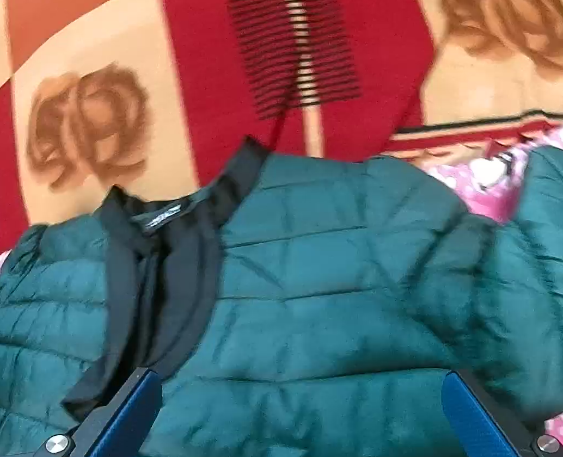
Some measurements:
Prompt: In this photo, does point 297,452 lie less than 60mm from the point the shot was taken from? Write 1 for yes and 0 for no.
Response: 0

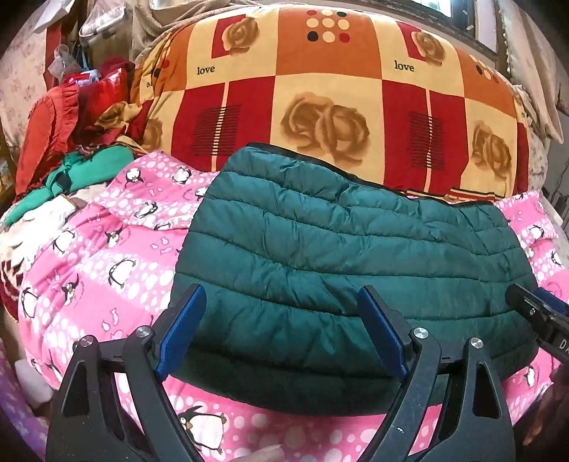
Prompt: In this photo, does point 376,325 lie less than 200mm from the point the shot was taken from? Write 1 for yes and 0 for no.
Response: 1

